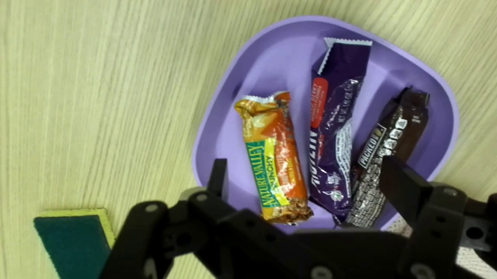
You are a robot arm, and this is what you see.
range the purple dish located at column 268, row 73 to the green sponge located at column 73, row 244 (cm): 26.6
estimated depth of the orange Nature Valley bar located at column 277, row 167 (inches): 9.1
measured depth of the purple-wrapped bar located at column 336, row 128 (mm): 208
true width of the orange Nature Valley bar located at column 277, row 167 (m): 0.039
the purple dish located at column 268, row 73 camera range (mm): 229
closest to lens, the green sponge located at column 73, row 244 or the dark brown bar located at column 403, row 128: dark brown bar
